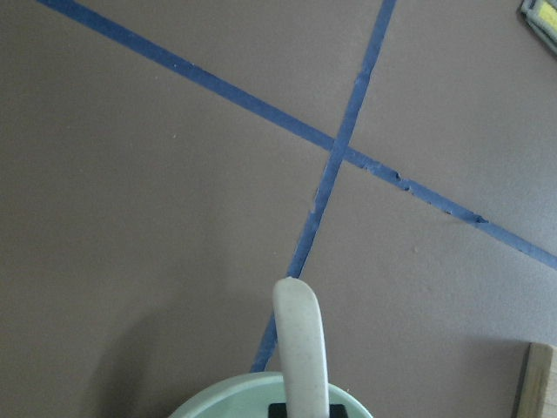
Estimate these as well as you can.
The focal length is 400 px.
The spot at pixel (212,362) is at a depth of 0.23 m.
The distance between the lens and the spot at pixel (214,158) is 0.24 m.
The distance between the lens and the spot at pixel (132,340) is 0.22 m.
